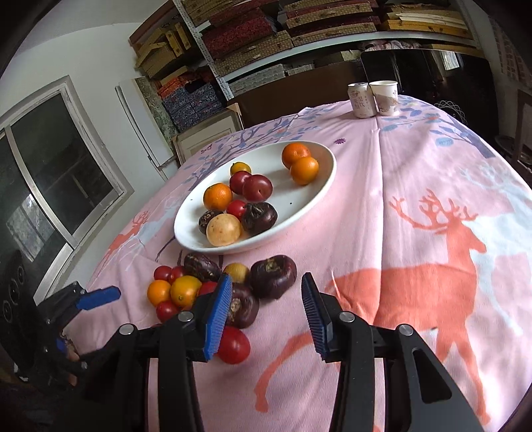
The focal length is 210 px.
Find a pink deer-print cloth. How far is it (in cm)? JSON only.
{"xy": [420, 231], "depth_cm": 15.6}
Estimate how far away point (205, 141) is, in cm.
140.0
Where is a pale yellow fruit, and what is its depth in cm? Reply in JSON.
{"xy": [237, 270], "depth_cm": 19.2}
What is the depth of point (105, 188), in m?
1.12
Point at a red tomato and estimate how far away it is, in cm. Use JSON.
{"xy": [235, 348], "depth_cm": 13.0}
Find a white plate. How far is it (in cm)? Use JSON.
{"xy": [292, 200], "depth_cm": 26.7}
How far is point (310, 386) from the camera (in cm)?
10.3
